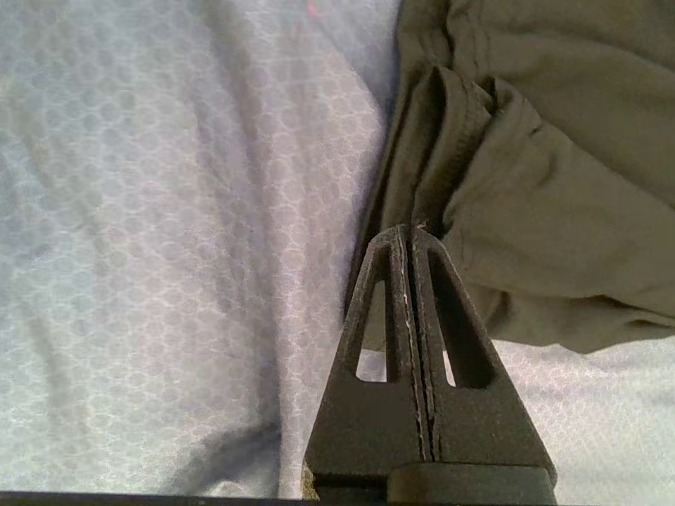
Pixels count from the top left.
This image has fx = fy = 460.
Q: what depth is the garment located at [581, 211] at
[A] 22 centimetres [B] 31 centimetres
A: A
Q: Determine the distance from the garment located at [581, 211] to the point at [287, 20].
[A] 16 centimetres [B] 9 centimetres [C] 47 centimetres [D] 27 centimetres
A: A
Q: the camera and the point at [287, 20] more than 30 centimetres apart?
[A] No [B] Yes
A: A
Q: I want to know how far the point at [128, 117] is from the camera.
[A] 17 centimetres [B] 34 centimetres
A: A
